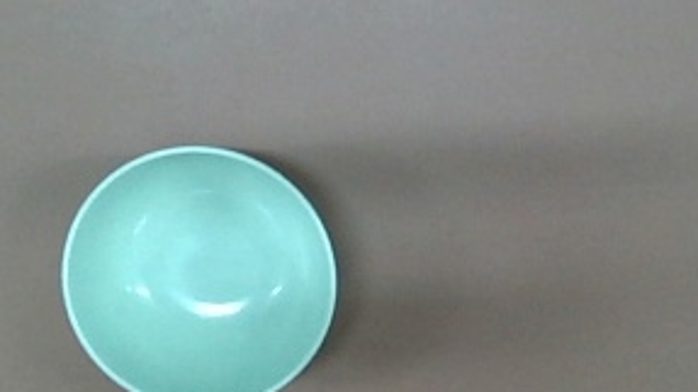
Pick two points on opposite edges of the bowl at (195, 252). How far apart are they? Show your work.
Physical size ≈ 13.8 cm
Edges: (62, 278), (334, 278)
Size in pixels = 334 - 62 = 272 px
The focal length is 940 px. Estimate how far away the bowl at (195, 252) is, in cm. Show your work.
Distance from the camera = focal length * physical size / size in pixels = 940 * 13.8 / 272 = 47.7 cm
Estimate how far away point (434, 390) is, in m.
0.530
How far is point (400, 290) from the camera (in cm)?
52.0
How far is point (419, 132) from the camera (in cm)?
50.3
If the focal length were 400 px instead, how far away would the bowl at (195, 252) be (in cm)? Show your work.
Distance from the camera = focal length * physical size / size in pixels = 400 * 13.8 / 272 = 20.3 cm
